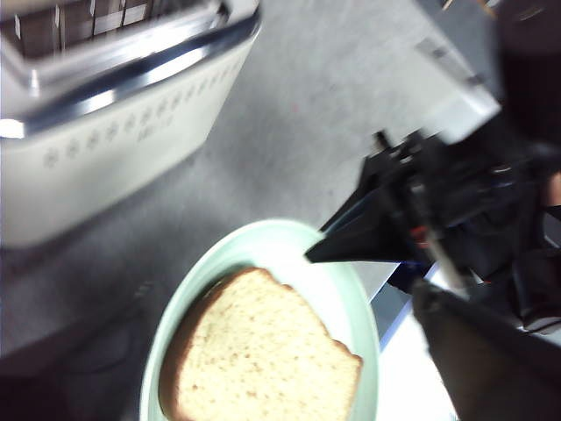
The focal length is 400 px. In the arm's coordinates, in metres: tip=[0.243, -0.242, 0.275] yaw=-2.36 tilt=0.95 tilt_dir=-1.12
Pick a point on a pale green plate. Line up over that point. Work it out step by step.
Pale green plate: pixel (273, 245)
Going straight down, the gripper lands at: (162, 383)
Gap right in the image ≈ 0.028 m
Gap up in the image ≈ 0.058 m
Image right, in the arm's axes = (cos(yaw), sin(yaw)) = (cos(-2.36), sin(-2.36)) = (-0.710, -0.704)
Image up, in the arm's axes = (-sin(yaw), cos(yaw)) = (0.704, -0.710)
Move = gap right × image right + gap up × image up = 0.028 × (-0.710, -0.704) + 0.058 × (0.704, -0.710) = (0.021, -0.061) m
Target = tip + move = (0.243, -0.242) + (0.021, -0.061) = (0.264, -0.303) m
Distance to move = √(0.021² + (-0.061)²) = 0.065 m
Lined up already (within 0.02 m)? 0.065 ≥ 0.02, so no
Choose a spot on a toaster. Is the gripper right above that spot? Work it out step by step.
Toaster: pixel (116, 85)
Going straight down, the gripper lands at: (162, 383)
Gap right in the image ≈ -0.075 m
Gap up in the image ≈ 0.138 m
Image right, in the arm's axes = (cos(yaw), sin(yaw)) = (cos(-2.36), sin(-2.36)) = (-0.710, -0.704)
Image up, in the arm's axes = (-sin(yaw), cos(yaw)) = (0.704, -0.710)
Move = gap right × image right + gap up × image up = -0.075 × (-0.710, -0.704) + 0.138 × (0.704, -0.710) = (0.150, -0.045) m
Target = tip + move = (0.243, -0.242) + (0.150, -0.045) = (0.393, -0.287) m
Distance to move = √(0.150² + (-0.045)²) = 0.157 m
Lined up (within 0.02 m)? 0.157 ≥ 0.02, so no
